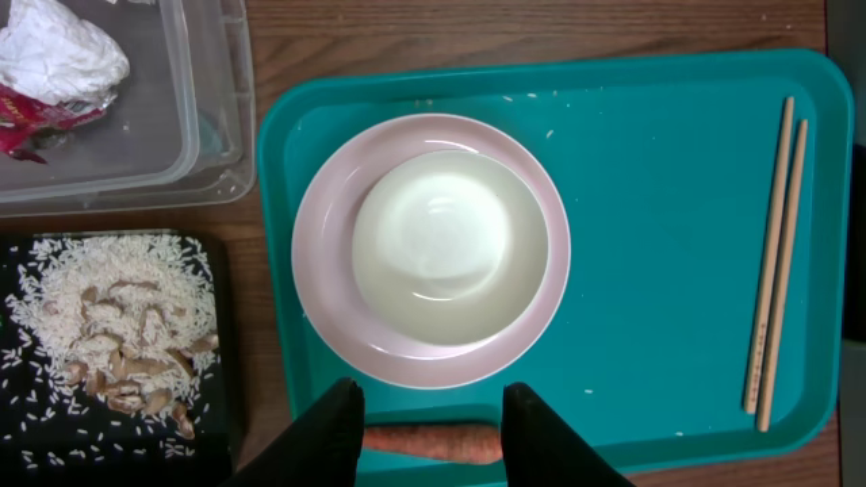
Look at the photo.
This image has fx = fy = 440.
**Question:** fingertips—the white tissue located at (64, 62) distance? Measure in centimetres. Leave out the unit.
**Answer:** 29.8

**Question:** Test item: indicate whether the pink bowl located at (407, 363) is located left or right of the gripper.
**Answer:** left

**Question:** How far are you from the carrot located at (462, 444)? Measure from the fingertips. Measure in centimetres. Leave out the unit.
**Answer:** 24.4

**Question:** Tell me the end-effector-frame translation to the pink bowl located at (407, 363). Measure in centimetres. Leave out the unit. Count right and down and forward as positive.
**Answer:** -1.8, 14.1, 17.3

